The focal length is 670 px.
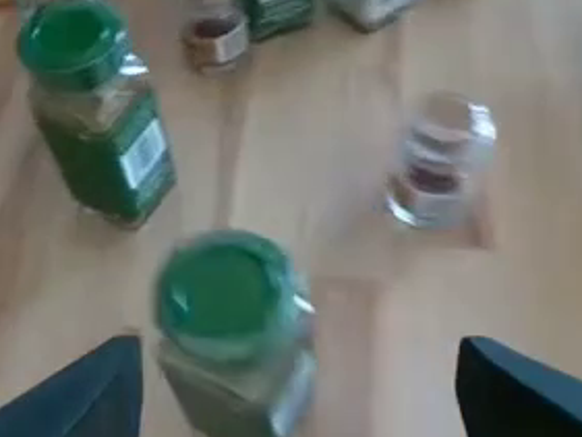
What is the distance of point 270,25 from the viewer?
41.0 cm

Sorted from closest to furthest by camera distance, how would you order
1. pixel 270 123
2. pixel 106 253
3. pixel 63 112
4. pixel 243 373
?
pixel 243 373 < pixel 63 112 < pixel 106 253 < pixel 270 123

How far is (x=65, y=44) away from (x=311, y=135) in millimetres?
151

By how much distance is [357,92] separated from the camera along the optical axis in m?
0.394

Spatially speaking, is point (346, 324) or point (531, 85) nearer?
point (346, 324)

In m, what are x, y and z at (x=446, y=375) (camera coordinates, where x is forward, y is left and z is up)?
(0.294, -0.067, -0.069)

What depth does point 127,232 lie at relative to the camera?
341 mm

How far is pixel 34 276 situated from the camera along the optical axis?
0.327 metres

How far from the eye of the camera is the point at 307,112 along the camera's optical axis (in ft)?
1.266

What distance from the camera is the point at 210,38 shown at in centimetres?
38.5

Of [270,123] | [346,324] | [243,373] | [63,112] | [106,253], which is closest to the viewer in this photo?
[243,373]

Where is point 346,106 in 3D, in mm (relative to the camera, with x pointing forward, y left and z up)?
(387, -31, 63)

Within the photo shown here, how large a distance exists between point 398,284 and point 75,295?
15.6cm

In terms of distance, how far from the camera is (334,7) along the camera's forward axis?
425 mm

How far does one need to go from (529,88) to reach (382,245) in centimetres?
13.7

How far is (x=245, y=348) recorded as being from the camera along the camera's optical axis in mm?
190

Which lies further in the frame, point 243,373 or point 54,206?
point 54,206

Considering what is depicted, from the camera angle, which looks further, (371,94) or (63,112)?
(371,94)

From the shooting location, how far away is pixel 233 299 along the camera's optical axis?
0.652 feet

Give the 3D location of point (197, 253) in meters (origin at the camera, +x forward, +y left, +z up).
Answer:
(0.208, 0.029, -0.011)

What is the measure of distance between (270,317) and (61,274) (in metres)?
0.171

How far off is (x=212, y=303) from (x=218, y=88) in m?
0.227

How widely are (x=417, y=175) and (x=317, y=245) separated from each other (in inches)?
2.34
